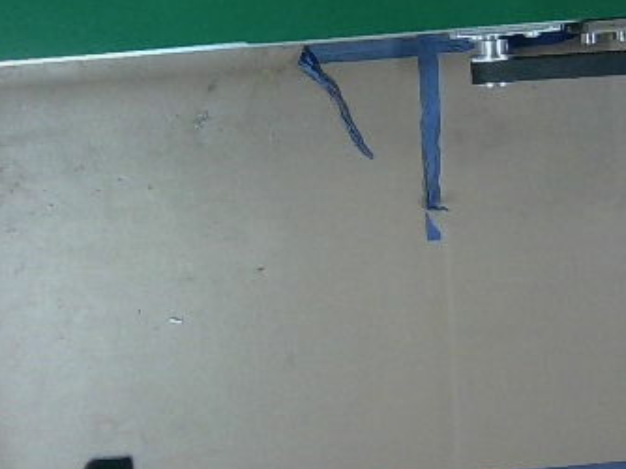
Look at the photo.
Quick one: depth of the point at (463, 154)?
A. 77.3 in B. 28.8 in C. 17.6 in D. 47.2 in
C. 17.6 in
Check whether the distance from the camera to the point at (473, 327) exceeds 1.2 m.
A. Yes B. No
B. No
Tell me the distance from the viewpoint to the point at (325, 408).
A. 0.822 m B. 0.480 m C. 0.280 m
B. 0.480 m
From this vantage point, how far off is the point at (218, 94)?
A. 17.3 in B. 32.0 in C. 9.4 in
A. 17.3 in
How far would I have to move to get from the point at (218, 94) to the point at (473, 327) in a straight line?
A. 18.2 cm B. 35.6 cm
A. 18.2 cm
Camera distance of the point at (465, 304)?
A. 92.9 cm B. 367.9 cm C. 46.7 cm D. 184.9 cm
C. 46.7 cm
